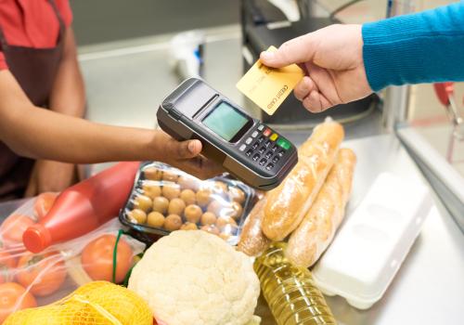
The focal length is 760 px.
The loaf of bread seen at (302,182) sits 1078 millimetres from the camera.
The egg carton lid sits 1041 millimetres from the camera.
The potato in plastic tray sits 1090 millimetres from the camera.
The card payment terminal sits 980 millimetres from the camera.
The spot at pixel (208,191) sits 1106 millimetres from the camera.
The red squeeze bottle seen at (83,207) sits 1060 millimetres from the camera.
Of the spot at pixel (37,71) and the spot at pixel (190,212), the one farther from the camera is the spot at pixel (37,71).
